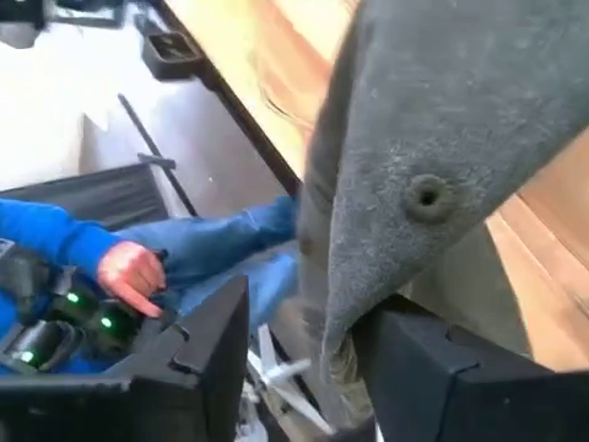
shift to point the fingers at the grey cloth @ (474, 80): 26 millimeters to the right, then 55 millimeters up
